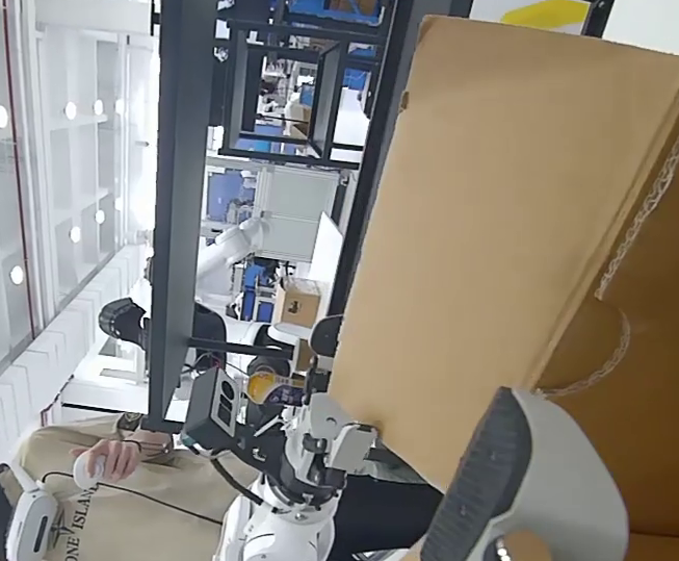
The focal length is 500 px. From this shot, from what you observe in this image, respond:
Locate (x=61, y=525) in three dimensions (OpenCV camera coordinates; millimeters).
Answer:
(-515, 458, 802)

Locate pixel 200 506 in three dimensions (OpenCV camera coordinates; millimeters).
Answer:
(-266, 439, 875)

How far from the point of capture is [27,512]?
2.539ft

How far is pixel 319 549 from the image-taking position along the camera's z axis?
455mm

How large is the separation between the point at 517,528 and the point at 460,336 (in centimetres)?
18.8

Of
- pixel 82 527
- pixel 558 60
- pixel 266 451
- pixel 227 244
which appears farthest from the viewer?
pixel 227 244

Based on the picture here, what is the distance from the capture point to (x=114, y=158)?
5.771 m

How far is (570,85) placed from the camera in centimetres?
21.3

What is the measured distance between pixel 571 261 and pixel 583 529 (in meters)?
0.161

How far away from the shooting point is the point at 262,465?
16.59 inches

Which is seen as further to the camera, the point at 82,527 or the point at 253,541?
the point at 82,527

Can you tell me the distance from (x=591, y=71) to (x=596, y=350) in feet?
0.360

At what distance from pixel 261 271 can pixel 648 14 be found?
12.803 ft

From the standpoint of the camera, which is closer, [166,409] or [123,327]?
[166,409]

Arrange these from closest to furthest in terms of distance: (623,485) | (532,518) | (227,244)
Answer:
(532,518) → (623,485) → (227,244)

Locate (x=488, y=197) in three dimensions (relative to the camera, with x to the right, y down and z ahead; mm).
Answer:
(62, -32, 238)

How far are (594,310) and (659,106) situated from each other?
0.251 ft

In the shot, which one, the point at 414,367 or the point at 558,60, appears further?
the point at 414,367

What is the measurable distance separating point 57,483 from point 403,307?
891mm

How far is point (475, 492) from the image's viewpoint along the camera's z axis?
8.7cm

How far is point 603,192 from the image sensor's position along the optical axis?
211 mm

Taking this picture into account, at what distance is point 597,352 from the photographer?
233 mm

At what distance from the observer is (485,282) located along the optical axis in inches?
9.73
